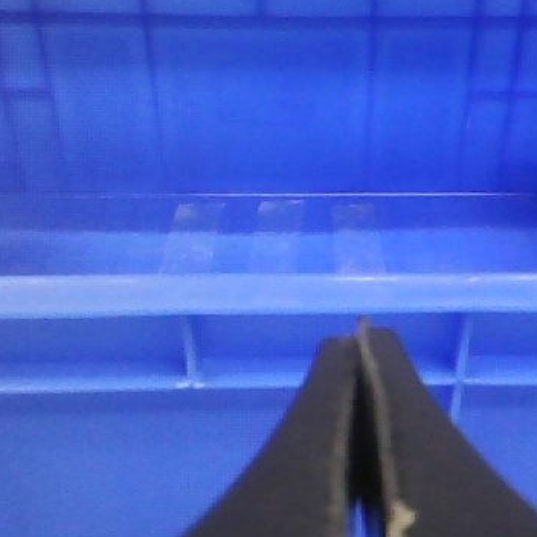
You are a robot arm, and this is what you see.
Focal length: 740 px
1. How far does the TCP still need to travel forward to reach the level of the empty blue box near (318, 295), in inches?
2.1 in
